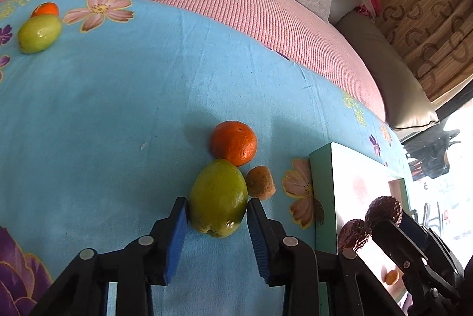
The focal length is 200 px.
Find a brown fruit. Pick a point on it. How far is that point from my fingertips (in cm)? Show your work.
Where the fingertips would meet: at (215, 202), depth ≈ 13.1 cm
Brown fruit: at (260, 182), depth ≈ 14.5 cm
Ahead = object depth - fingertip depth = 14.5 - 13.1 = 1.4 cm
Right of the fingertips ≈ 3.3 cm
Down from the fingertips ≈ -1.0 cm
Distance = √(ahead² + right² + down²) = √(1.4² + 3.3² + (-1.0)²) = 3.7 cm
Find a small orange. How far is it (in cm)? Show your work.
Location: (232, 141)
Edges: (212, 133), (256, 151)
Size in pixels = √((256 - 212)² + (151 - 133)²) = 48 px
Actual size ≈ 3.6 cm
Depth = focal length × actual size / size in pixels = 200 × 3.6 / 48 = 15.0 cm
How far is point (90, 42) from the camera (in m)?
0.148
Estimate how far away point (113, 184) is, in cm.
11.7
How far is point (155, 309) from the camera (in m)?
0.092
